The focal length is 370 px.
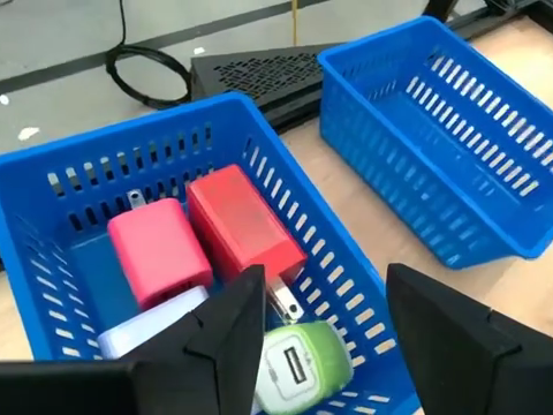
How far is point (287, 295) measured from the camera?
0.155 meters

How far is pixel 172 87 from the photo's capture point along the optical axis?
1.398 m

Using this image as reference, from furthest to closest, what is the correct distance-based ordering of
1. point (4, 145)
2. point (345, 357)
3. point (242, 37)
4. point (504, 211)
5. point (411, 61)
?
point (242, 37)
point (4, 145)
point (411, 61)
point (504, 211)
point (345, 357)

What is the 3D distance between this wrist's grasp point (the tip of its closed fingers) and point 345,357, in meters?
0.045

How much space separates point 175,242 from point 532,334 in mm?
126

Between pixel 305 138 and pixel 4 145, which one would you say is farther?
pixel 4 145

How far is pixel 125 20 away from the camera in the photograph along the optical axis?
157.4cm

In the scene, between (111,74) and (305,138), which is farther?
(111,74)

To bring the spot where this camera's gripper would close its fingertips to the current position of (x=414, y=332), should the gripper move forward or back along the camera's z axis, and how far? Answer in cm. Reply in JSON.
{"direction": "back", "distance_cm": 2.4}

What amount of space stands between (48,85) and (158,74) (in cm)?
37.2

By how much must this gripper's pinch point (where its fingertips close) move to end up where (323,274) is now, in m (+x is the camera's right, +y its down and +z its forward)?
(0.007, 0.009, 0.055)

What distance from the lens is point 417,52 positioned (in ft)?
0.866

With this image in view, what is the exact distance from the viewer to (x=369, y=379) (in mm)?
142

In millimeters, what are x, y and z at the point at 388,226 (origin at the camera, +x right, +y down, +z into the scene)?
(69, 12, 225)

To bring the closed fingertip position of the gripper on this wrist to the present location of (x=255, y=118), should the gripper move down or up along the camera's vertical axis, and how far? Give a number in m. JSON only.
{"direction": "up", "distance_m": 0.061}

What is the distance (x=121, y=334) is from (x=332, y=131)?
0.541ft

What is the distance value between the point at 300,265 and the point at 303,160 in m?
0.101

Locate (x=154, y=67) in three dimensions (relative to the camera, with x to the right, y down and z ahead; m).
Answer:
(-0.460, -0.531, 1.432)

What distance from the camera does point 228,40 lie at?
1.627 metres

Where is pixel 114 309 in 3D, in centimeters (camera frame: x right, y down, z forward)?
(-7.4, 4.7, 17.2)

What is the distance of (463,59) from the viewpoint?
0.249 metres

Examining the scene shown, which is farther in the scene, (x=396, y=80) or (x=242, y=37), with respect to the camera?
(x=242, y=37)

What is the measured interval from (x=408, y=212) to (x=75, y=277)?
0.177 metres

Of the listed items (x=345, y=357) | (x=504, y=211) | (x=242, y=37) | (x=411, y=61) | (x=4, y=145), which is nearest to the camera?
(x=345, y=357)

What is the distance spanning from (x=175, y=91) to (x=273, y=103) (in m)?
1.259

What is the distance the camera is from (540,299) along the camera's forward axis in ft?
0.714

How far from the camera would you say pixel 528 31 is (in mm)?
392
